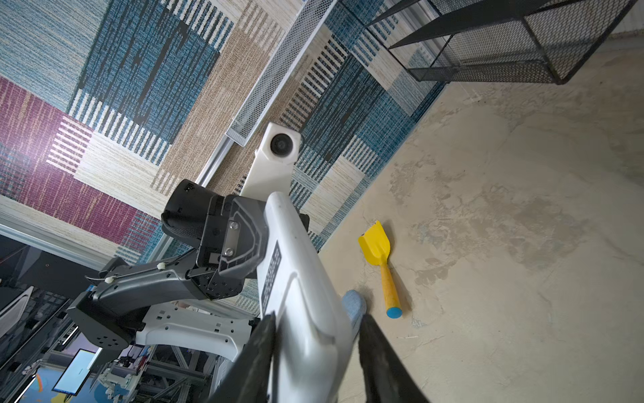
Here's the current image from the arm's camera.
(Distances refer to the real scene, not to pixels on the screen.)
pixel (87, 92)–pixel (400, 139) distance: 82.6cm
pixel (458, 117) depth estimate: 50.8cm
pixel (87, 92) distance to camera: 53.2cm
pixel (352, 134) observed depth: 68.2cm
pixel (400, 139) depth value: 71.6cm
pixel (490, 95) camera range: 46.2cm
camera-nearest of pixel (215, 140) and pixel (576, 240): pixel (576, 240)
